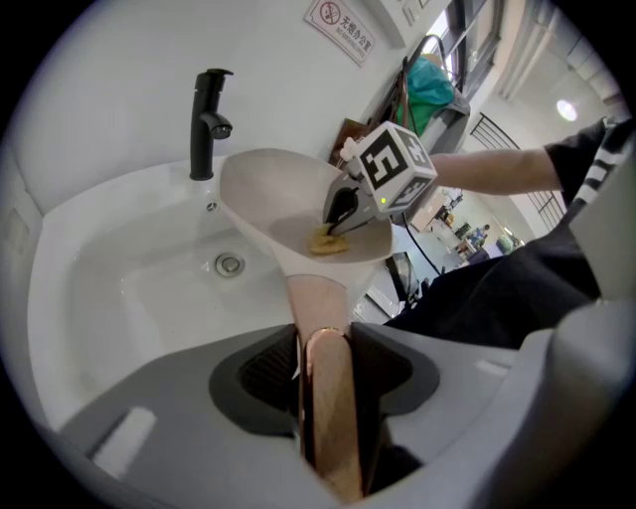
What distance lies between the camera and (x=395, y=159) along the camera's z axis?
13.1 cm

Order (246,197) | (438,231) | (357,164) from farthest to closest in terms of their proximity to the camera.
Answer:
1. (438,231)
2. (246,197)
3. (357,164)

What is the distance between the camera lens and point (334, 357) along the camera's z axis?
75 mm

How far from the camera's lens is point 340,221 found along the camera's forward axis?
0.254 meters

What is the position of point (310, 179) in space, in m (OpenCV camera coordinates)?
(-0.021, -0.178, 0.340)

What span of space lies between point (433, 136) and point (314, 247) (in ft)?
2.415

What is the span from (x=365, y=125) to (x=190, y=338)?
77.0 centimetres

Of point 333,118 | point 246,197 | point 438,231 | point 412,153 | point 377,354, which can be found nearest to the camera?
point 377,354

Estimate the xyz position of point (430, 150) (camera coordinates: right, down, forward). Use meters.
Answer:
(0.498, -0.458, 0.499)

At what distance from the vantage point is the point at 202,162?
0.201 m

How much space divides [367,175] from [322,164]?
209mm

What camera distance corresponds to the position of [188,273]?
0.793ft

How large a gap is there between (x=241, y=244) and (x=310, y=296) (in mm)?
294

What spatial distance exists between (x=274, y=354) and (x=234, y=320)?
228 millimetres

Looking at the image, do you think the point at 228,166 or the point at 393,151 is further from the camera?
the point at 228,166

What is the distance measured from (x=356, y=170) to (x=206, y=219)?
28.5 cm

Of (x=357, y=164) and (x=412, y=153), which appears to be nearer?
(x=412, y=153)

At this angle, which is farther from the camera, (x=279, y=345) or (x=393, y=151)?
(x=393, y=151)

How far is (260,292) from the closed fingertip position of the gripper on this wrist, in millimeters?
221

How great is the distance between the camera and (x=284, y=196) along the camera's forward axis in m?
0.325

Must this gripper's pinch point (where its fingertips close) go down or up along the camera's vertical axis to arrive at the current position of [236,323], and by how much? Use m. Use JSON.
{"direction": "down", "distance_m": 0.074}

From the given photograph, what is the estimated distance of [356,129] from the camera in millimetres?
449

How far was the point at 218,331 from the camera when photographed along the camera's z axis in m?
0.215

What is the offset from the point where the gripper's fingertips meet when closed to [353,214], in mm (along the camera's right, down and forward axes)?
(47, -116, 123)

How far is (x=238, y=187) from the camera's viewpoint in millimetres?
209

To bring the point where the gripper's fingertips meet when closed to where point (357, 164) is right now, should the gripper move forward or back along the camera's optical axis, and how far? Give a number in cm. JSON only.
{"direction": "forward", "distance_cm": 6.7}

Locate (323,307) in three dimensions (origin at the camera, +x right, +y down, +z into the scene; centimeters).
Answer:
(0.3, 3.8, 10.1)
